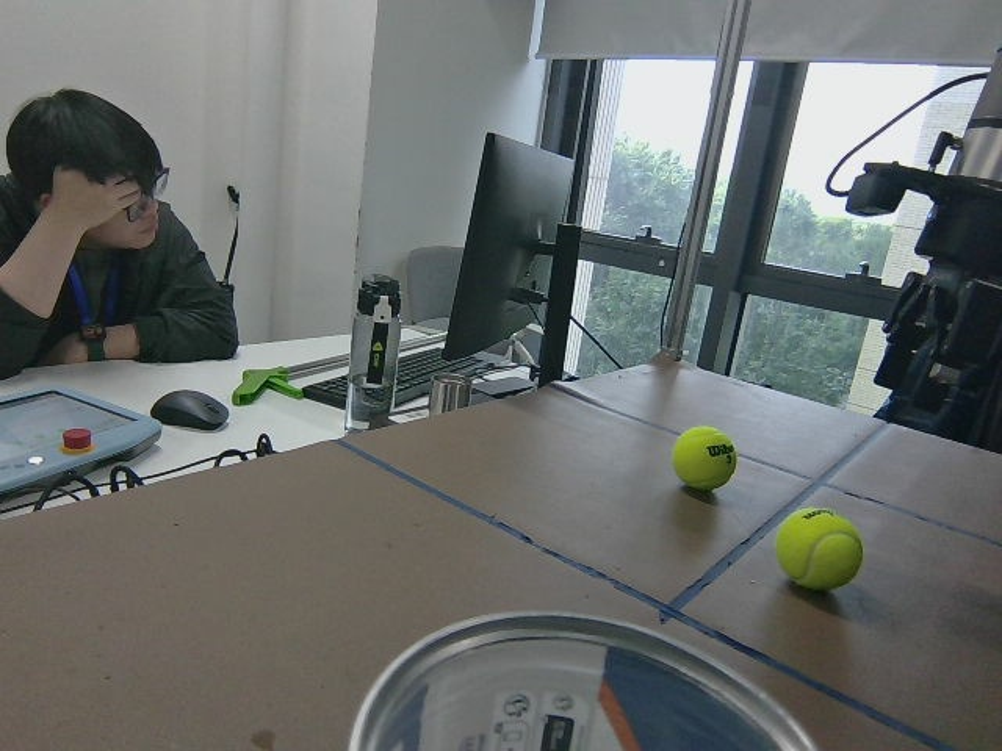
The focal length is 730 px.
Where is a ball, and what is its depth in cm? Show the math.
Location: (819, 546)
Edge pixels: (818, 509), (818, 590)
Span in the image = 590 − 509 = 81 px
Actual span ≈ 6.5 cm
Distance from the camera = focal length × actual span / span in the image = 730 × 6.5 / 81 = 58.6 cm
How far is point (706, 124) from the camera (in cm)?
125.0
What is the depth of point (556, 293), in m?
1.24
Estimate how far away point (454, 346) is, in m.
1.03
